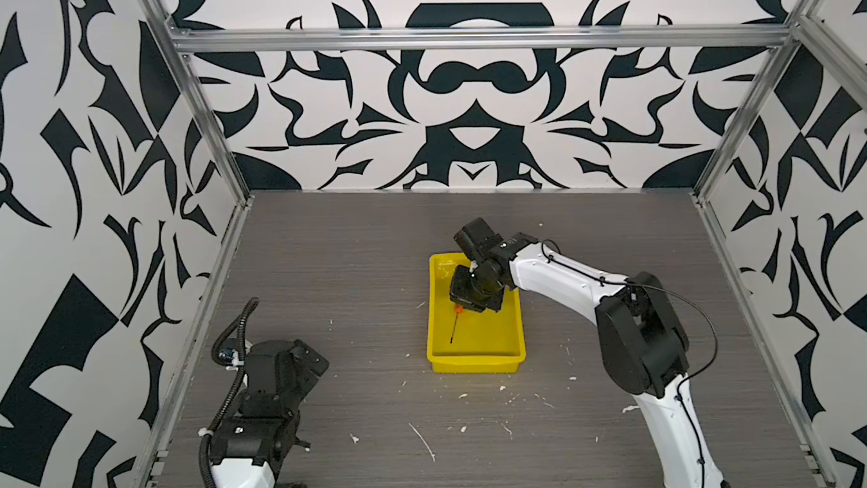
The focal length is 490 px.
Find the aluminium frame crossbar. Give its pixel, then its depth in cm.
(767, 38), 96.5 cm
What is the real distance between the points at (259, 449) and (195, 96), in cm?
79.1
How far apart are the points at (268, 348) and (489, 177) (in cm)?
76.0
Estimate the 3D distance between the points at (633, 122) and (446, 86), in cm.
44.8
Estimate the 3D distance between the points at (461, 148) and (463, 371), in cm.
53.5
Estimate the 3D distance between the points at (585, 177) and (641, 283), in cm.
69.0
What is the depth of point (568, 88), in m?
1.071
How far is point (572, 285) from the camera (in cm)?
64.5
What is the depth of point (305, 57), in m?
1.008
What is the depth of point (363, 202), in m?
1.250
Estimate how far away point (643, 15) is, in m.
0.938
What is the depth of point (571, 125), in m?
1.139
